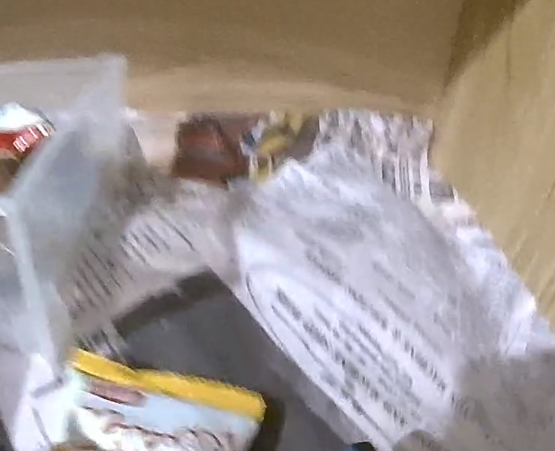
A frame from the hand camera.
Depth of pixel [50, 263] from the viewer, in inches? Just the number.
6.1
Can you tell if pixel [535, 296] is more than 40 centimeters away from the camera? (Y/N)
N
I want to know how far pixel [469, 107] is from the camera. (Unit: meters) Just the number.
0.303
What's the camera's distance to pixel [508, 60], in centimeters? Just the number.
25.5
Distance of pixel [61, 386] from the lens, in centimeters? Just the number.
15.1
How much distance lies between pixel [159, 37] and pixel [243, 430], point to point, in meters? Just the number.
0.269
